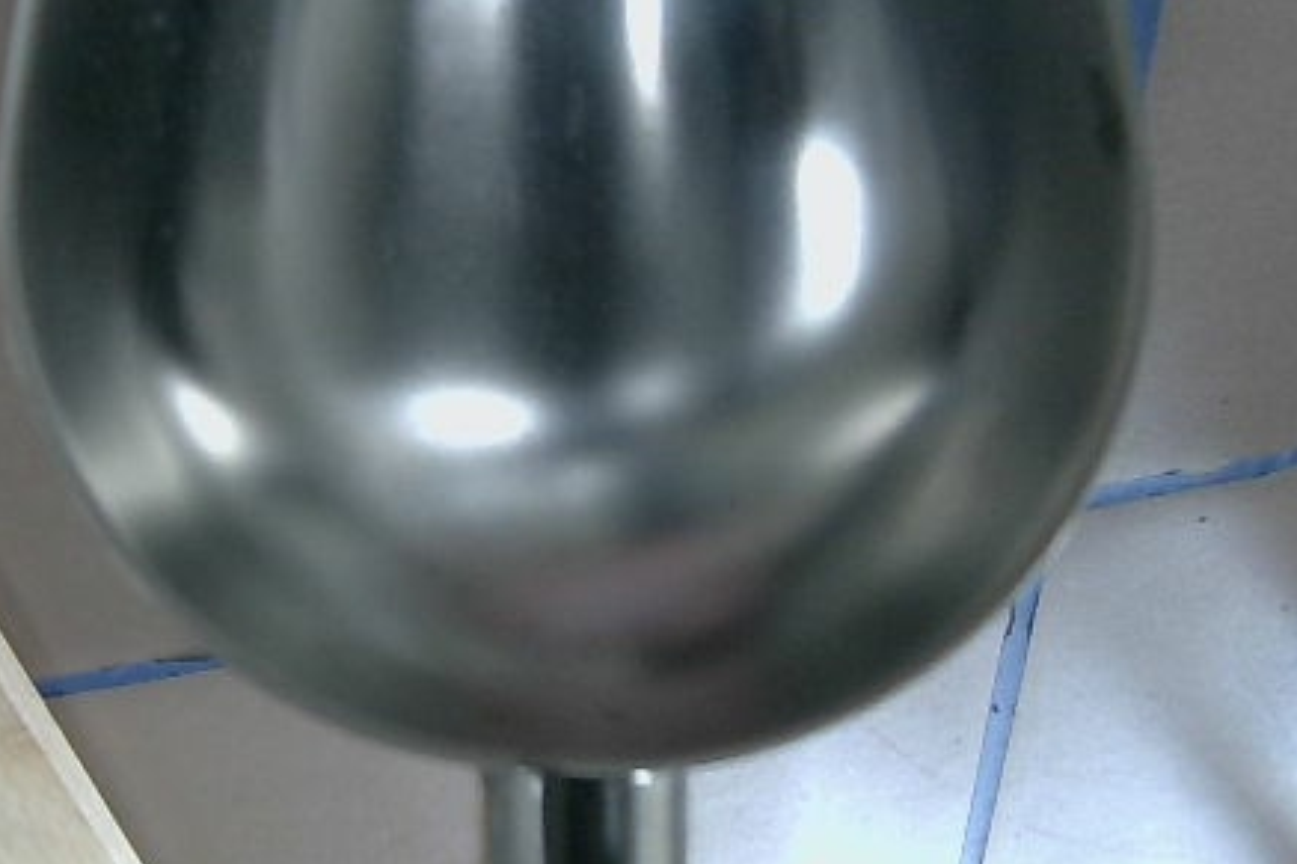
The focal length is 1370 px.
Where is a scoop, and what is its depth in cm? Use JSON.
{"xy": [568, 188], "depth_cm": 12.4}
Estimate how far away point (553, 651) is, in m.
0.11
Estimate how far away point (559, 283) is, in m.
0.12
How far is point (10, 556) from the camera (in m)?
0.41
